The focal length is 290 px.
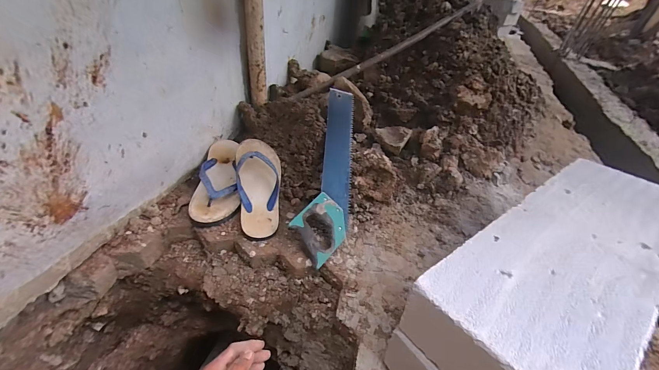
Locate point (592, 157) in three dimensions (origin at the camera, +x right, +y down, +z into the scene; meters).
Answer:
(1.032, -0.109, 1.149)

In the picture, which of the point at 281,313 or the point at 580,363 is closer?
the point at 580,363

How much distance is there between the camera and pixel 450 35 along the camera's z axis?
3.365 feet

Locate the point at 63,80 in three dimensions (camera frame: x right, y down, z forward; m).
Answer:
(-0.387, -0.153, 0.425)

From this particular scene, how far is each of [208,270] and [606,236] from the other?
72.0cm

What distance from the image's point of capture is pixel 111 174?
21.29 inches

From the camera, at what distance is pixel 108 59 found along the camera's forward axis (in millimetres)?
479

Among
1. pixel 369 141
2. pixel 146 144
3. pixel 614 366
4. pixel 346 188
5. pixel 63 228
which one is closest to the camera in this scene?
pixel 614 366

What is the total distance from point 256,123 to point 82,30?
0.442 m

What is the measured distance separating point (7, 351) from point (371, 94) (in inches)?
42.52

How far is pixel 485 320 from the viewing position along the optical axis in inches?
12.64

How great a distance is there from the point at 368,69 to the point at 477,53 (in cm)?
38.1

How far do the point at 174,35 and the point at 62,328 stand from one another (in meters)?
0.614

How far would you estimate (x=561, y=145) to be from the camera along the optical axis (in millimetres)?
1169

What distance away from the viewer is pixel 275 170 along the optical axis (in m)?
0.708

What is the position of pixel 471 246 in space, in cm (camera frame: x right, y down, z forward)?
(20.1, 8.7, 41.5)

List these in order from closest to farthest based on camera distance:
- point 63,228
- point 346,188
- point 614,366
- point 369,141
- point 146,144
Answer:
point 614,366, point 63,228, point 146,144, point 346,188, point 369,141

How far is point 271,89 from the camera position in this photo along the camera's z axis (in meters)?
0.975

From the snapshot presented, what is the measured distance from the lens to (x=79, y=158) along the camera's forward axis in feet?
1.574

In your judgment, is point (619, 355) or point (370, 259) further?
point (370, 259)

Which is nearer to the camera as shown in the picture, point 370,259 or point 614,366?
point 614,366

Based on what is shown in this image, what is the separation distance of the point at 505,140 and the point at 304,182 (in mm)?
700

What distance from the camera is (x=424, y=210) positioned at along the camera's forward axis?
0.773 m
